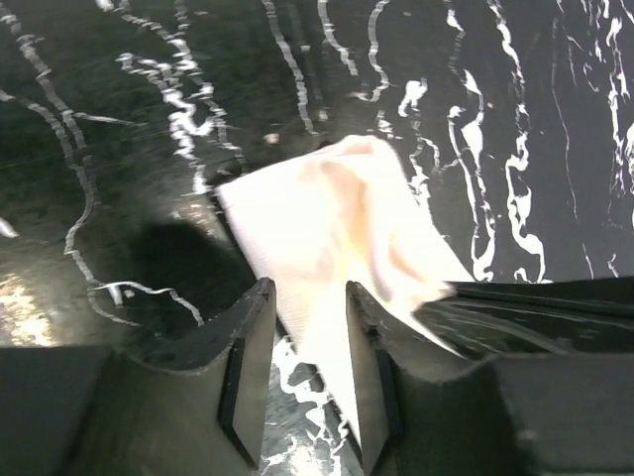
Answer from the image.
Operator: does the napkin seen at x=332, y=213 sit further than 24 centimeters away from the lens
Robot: No.
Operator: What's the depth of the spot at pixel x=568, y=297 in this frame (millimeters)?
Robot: 111 millimeters.
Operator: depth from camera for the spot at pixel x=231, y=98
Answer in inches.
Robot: 6.2 inches.
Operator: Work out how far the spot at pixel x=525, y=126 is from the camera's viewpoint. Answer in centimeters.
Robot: 23.8 centimeters.
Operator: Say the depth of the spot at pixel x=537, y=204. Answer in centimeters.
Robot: 25.1 centimeters.
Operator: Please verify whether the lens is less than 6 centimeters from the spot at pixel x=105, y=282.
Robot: No.
